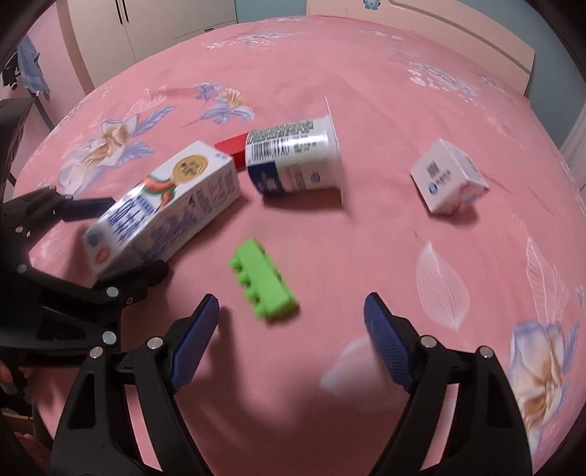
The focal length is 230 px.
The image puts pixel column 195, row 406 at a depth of 9.3 centimeters.
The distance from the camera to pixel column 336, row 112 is 22.4 centimeters.
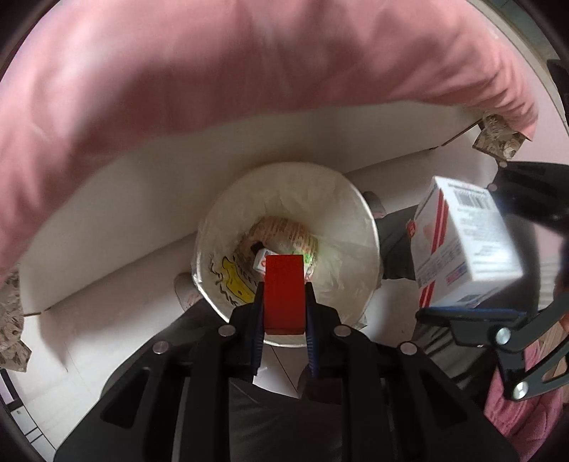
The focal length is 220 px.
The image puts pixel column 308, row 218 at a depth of 46.5 centimeters.
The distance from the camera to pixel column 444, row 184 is 8.1 centimeters.
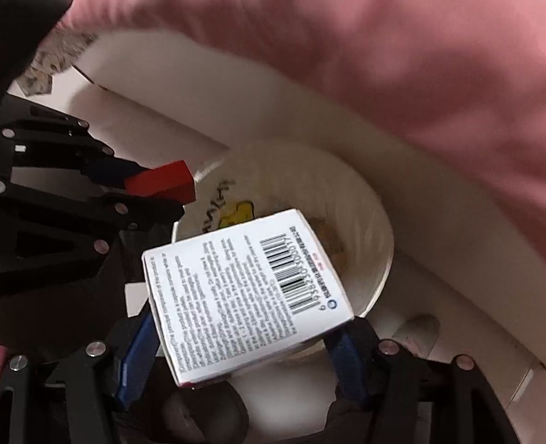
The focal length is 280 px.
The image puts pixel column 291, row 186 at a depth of 40.1 centimeters.
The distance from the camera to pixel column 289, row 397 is 50.9 centimeters.
